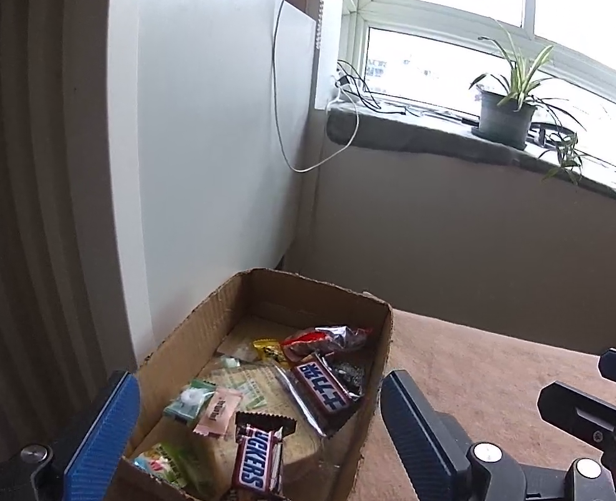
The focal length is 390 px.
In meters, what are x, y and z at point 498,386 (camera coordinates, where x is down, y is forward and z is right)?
(0.147, 0.376, 0.219)

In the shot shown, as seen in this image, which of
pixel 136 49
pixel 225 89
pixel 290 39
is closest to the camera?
pixel 136 49

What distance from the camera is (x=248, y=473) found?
7.54 inches

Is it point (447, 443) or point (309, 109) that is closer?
point (447, 443)

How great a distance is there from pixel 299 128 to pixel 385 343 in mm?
542

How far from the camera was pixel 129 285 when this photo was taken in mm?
270

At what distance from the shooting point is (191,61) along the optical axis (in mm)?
303

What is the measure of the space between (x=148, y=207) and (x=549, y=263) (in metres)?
0.900

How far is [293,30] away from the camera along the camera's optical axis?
0.579 meters

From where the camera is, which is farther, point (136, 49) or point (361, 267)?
point (361, 267)

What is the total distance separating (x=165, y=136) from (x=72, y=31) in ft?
0.409

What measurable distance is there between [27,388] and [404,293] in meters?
0.825

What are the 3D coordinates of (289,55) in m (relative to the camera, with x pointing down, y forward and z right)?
(-0.330, 0.591, -0.022)

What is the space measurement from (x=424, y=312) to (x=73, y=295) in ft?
2.736

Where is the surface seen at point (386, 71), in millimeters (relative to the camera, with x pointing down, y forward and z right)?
(-735, 1447, 337)

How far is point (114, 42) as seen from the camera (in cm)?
19.0

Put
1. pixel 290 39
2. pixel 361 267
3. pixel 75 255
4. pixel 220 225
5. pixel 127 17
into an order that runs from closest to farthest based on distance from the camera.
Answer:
pixel 127 17, pixel 75 255, pixel 220 225, pixel 290 39, pixel 361 267

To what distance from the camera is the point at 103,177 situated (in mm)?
223

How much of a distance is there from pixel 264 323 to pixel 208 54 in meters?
0.292

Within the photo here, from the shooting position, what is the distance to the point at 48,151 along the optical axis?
8.87 inches

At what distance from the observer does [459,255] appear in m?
0.865

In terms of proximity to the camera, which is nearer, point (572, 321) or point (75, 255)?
point (75, 255)

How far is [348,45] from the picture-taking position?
1370mm
